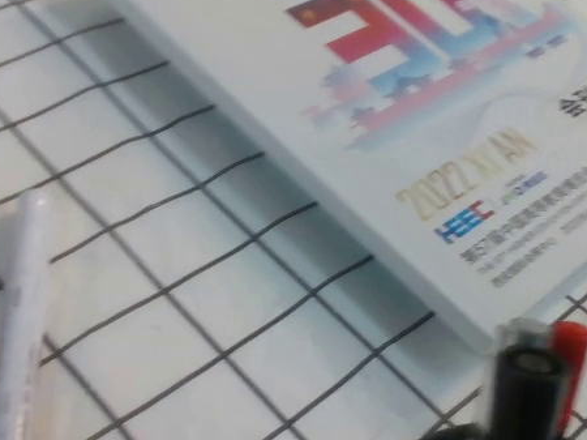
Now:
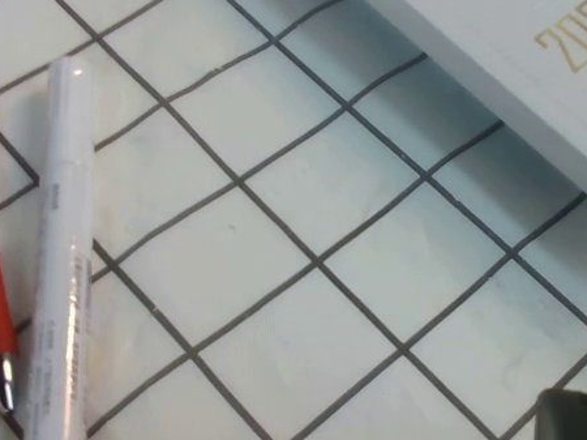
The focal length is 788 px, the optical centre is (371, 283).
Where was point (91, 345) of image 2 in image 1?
[36, 415]
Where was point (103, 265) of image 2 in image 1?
[50, 353]
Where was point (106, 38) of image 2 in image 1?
[65, 177]
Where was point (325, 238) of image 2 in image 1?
[231, 337]
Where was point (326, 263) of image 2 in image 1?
[231, 356]
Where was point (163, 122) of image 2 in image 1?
[106, 243]
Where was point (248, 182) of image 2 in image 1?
[172, 292]
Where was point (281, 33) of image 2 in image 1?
[206, 180]
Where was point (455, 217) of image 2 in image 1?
[334, 324]
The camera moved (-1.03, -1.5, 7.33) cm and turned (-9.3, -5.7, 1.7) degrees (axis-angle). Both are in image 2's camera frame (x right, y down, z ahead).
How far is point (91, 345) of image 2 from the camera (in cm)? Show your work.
In image 1: (36, 415)
Lens distortion: small
Without the rotation = (36, 415) rotated by (9.3, 5.7, -1.7) degrees = (131, 292)
Parallax in y = 292 - 345 = -53 px
Pixels from centre = 292 - 283 = 9 px
Depth = (focal length · move down - pixels from centre · move ahead) / parallax = (788 · (-1.5) - 9 · 7.33) / (-53) = (-1182 - 65.97) / (-53) = -1247.97 / (-53) = 23.5 cm
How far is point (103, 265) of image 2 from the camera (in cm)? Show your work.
In image 1: (50, 353)
Lens distortion: small
Without the rotation = (50, 353) rotated by (9.3, 5.7, -1.7) degrees = (139, 233)
Parallax in x = 139 - 103 = 36 px
Pixels from centre = 139 - 371 = -232 px
Depth = (focal length · move right - pixels from centre · move ahead) / parallax = (788 · (-1.03) - (-232) · 7.33) / 36 = (-811.64 - (-1700.56)) / 36 = 888.92 / 36 = 24.7 cm
